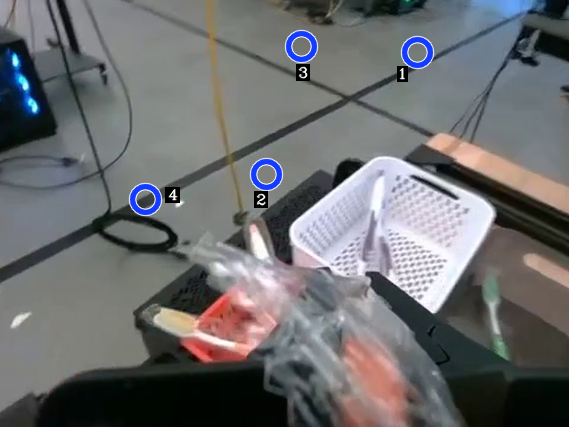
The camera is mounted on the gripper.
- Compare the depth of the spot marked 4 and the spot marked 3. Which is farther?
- the spot marked 3
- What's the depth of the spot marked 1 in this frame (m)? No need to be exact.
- 3.4 m
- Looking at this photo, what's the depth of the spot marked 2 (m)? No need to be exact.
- 1.9 m
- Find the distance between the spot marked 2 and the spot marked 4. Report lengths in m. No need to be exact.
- 0.6 m
